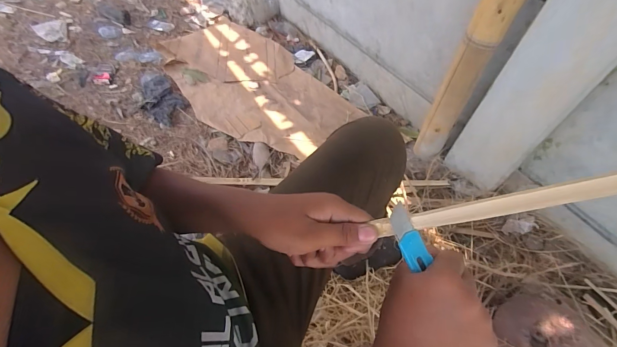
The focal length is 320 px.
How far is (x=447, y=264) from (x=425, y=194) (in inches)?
31.15

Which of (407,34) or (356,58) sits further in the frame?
(356,58)

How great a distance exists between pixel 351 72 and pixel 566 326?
1.121 meters

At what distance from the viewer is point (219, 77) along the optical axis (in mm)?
1339

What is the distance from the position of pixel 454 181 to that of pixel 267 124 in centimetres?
67.6

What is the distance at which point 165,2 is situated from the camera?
164.3 centimetres

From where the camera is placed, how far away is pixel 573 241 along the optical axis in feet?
2.932

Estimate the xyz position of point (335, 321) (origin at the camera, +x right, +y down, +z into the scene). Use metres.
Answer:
(0.063, 0.354, 0.758)

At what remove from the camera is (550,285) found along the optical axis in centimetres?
84.4

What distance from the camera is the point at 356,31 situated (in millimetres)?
1283

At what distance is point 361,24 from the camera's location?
123.7 cm

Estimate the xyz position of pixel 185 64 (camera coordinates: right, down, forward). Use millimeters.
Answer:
(-524, -463, 1347)

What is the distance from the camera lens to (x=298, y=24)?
5.164ft

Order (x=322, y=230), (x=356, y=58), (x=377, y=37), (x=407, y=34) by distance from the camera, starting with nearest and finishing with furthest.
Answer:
(x=322, y=230) < (x=407, y=34) < (x=377, y=37) < (x=356, y=58)

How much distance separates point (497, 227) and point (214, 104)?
1.067 metres

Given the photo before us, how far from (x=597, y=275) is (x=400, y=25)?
0.928 metres

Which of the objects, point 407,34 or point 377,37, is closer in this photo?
point 407,34

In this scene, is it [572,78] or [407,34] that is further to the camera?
[407,34]

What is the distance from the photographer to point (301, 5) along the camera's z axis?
150.0cm

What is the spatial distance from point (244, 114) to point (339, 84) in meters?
0.431

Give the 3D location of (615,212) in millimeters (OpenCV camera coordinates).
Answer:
(741, 95, 765)

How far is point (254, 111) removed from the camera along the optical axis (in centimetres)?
123.2

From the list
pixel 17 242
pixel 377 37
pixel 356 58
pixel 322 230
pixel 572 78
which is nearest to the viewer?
pixel 17 242
